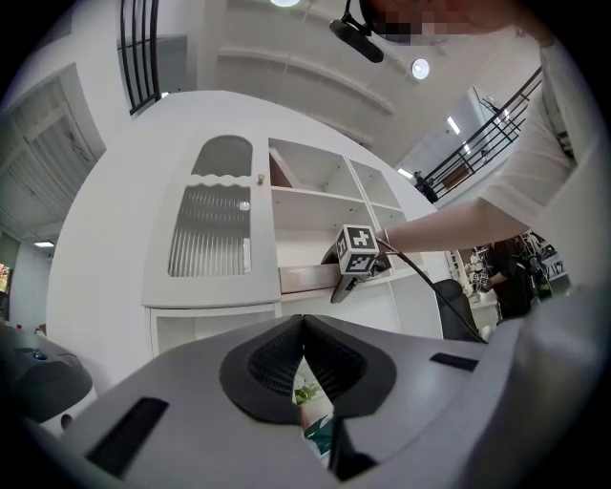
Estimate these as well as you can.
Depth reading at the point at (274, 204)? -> 0.47 m.
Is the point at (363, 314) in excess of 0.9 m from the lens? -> No.
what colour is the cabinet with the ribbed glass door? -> The cabinet is white.
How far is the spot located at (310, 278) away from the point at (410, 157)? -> 6.01 m.
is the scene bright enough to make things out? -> Yes, it's brightly lit and the main things are easy to make out.
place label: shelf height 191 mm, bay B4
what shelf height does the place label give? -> The label gives a shelf height of 191 mm.
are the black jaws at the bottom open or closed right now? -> They look closed, with the tips meeting.
